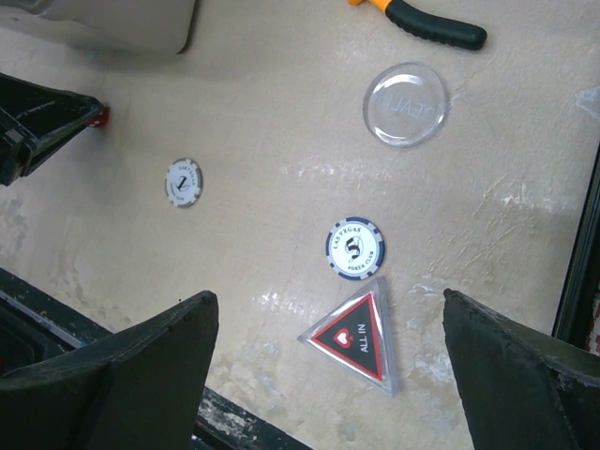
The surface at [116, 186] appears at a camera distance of 0.384 m.
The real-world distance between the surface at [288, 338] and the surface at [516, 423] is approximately 0.211 m.
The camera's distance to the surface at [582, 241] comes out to 0.168 m.
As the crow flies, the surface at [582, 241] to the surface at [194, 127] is 0.279 m.
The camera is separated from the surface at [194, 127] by 0.333 m.
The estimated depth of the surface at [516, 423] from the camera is 0.085 m.
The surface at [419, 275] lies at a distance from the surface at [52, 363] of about 0.193 m.
